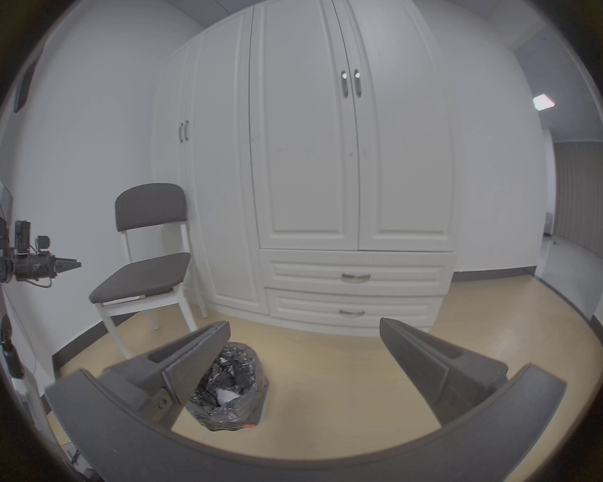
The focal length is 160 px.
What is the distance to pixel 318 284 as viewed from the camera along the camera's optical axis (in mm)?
647

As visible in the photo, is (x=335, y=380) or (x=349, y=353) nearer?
(x=335, y=380)

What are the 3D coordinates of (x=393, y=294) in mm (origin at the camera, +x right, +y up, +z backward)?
(365, -209, -572)

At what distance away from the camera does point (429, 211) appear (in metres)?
0.472

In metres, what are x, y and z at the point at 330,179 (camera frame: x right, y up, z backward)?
(0.101, 0.214, -0.537)

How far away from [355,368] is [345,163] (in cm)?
77.6

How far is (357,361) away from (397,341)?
0.690 meters

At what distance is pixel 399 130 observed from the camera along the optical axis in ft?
1.397

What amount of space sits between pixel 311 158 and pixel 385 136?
26.5 centimetres

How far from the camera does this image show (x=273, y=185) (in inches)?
23.40

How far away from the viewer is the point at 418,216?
0.490m

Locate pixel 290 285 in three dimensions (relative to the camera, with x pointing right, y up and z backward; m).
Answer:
(-0.046, -0.189, -0.686)

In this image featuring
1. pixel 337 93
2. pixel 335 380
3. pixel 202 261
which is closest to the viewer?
pixel 337 93

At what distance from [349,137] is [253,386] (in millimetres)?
765

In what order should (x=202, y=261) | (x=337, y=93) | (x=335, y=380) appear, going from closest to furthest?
1. (x=337, y=93)
2. (x=335, y=380)
3. (x=202, y=261)

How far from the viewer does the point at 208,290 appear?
0.868 m

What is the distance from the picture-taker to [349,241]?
57.8 cm

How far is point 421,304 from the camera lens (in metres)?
0.564

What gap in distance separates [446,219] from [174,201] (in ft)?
3.828

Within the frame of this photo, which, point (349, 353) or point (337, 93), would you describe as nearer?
point (337, 93)

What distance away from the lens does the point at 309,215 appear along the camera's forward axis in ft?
1.941

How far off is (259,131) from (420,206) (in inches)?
25.49

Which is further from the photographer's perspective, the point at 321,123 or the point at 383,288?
the point at 383,288
